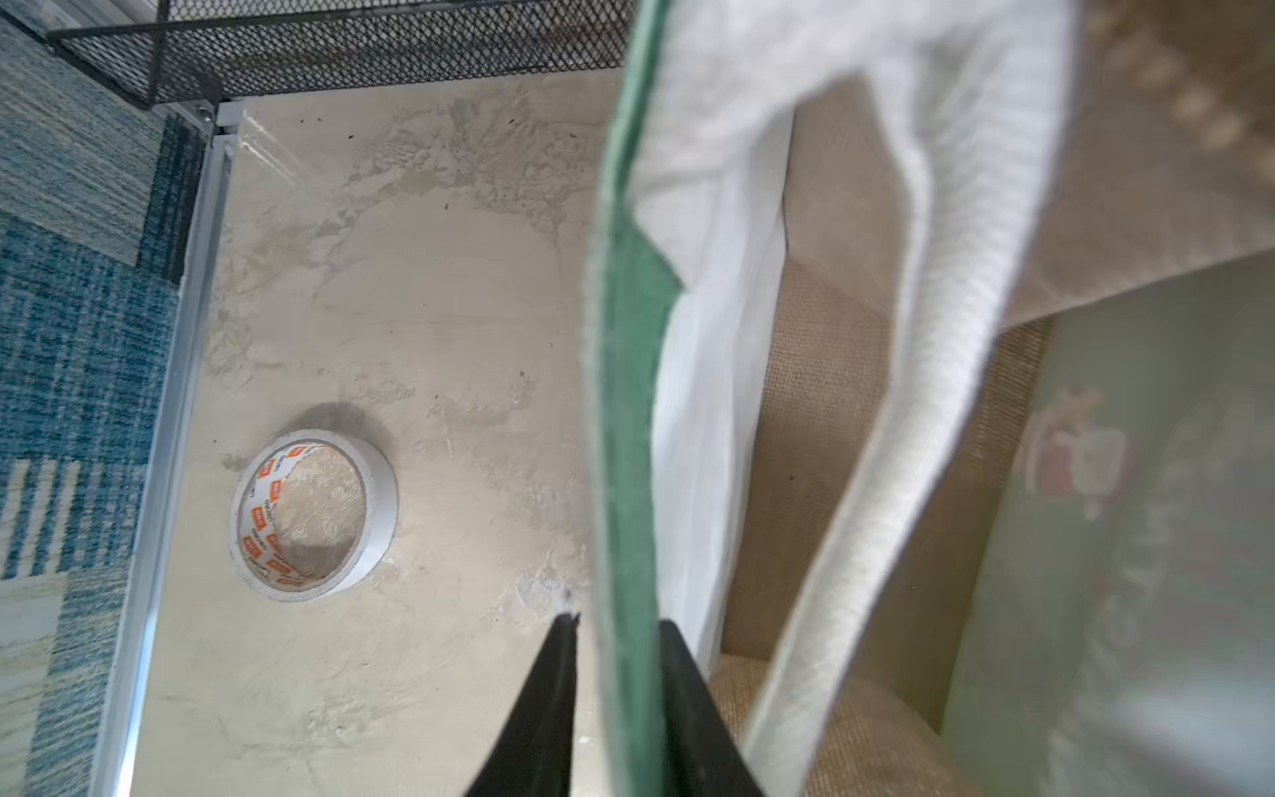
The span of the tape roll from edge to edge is 9.6 centimeters.
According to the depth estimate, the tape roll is 26.2 centimeters from the camera.
